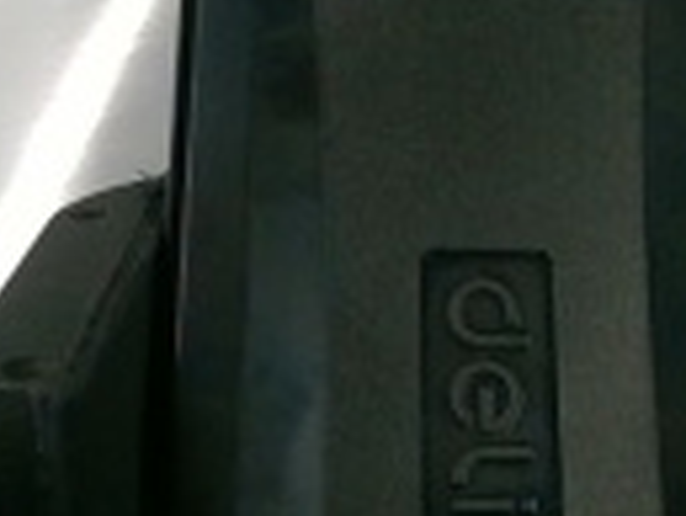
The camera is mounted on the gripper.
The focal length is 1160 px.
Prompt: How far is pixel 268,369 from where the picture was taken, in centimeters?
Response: It's 7.6 cm away.

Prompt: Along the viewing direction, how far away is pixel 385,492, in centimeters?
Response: About 7.4 cm.

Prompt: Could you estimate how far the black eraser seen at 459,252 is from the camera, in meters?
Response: Maybe 0.078 m.

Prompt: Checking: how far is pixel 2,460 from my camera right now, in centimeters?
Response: Somewhere near 6.4 cm.

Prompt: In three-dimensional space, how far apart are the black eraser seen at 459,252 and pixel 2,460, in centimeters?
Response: Around 3.2 cm, point to point.

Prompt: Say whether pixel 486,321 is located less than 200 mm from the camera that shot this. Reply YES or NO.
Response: YES

